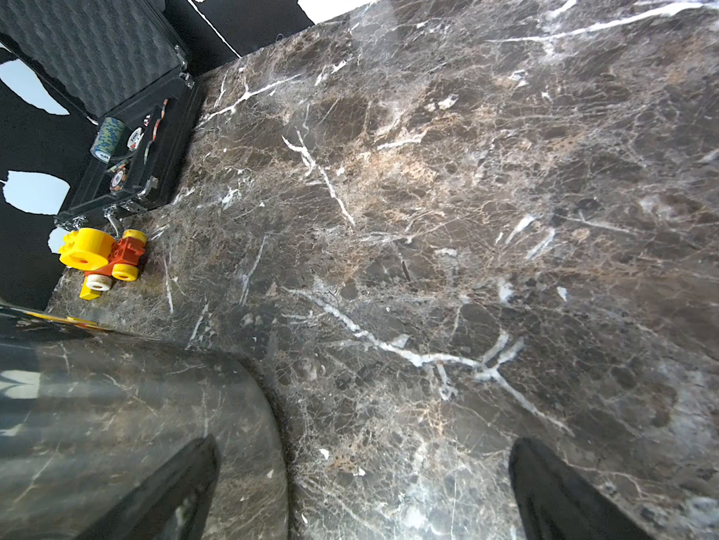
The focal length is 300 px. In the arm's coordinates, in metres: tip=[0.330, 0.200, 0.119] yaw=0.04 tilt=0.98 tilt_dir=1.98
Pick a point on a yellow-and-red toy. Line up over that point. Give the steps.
Yellow-and-red toy: at (108, 259)
Going straight down, the gripper lands at: (446, 438)
Offset right in the image ~ -0.404 m
Offset up in the image ~ 0.183 m
Image right, in the arm's axes = (cos(yaw), sin(yaw)) = (cos(0.04), sin(0.04)) = (0.999, 0.040)
Image up, in the arm's axes = (-sin(yaw), cos(yaw)) = (-0.040, 0.999)
Move = offset right * image right + offset up * image up = -0.404 * (0.999, 0.040) + 0.183 * (-0.040, 0.999) = (-0.411, 0.167) m
Goal = tip + move = (0.330, 0.200) + (-0.411, 0.167) = (-0.081, 0.367) m
Distance to move = sqrt((-0.411)**2 + 0.167**2) = 0.444 m
Lined up to begin with (within 0.02 m)? 0.444 >= 0.02, so no
